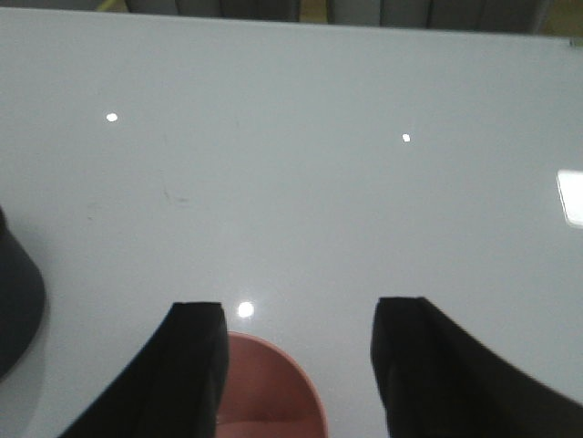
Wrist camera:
how far away is the pink bowl @ <271, 393> from the point at <196, 80>
I need it in inches. No need to be exact. Leave out the unit. Don't guess: give 'n/a' if it isn't shown. -> 19
